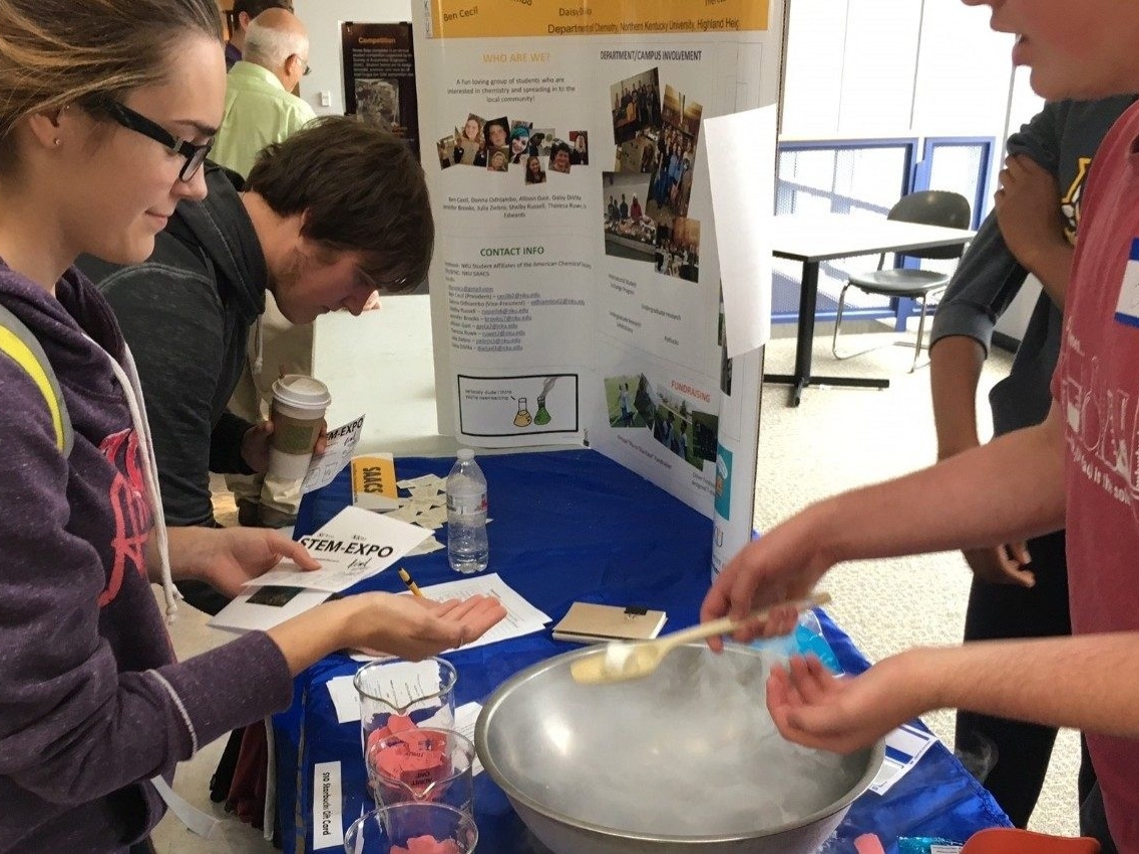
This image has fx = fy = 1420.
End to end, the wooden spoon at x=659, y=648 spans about 0.29 meters.
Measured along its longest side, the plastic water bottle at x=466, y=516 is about 0.19 meters.
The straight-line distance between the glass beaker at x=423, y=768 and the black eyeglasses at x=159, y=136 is 0.72 meters.
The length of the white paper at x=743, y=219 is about 0.31 meters.
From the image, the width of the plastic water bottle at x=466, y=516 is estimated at 0.06 meters.
